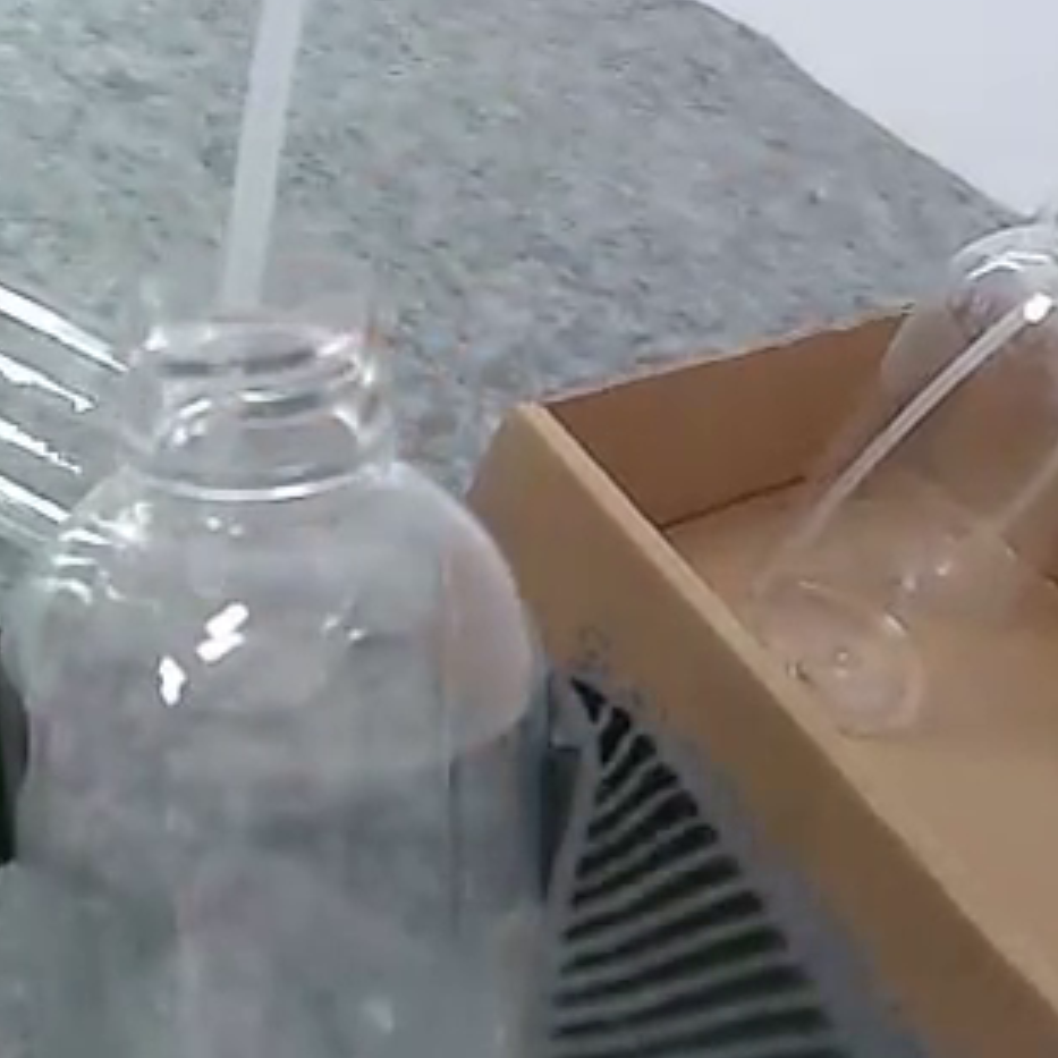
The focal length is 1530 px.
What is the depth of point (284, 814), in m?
0.116
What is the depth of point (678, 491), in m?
0.318
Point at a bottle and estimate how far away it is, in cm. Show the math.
Pixel: (270, 654)
Edge pixels: (28, 745), (542, 745)
Size in the image = 542 - 28 = 514 px
Actual size: about 4.0 cm
Depth = focal length * actual size / size in the image = 1530 * 4.0 / 514 = 11.9 cm
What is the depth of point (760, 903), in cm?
9.5
